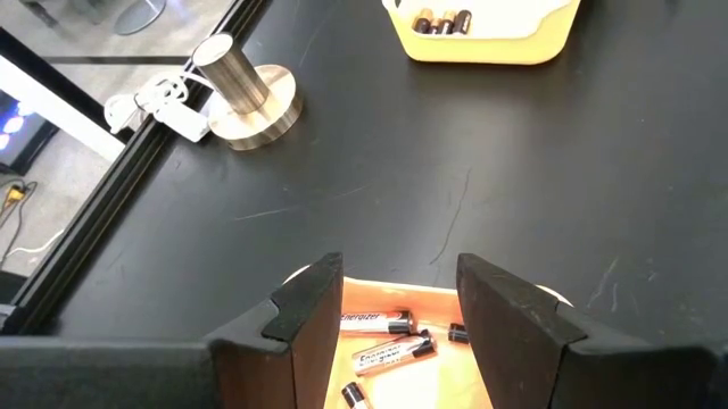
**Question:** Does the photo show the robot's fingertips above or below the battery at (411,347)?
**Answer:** In the photo, the robot's fingertips are above the battery at (411,347).

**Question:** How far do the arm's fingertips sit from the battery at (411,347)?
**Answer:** My estimate: 14.0 cm.

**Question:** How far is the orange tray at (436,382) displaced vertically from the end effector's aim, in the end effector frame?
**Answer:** Move 12.3 cm down.

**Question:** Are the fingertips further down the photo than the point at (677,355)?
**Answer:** No.

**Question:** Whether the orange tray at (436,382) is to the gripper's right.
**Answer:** Yes.

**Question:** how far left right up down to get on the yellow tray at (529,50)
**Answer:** Correction is 14.0 cm right and 7.8 cm up.

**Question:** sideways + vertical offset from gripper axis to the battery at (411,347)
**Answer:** The gripper should go 1.7 cm right and 10.5 cm down.

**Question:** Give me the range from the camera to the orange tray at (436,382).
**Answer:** Approximately 22.7 cm.

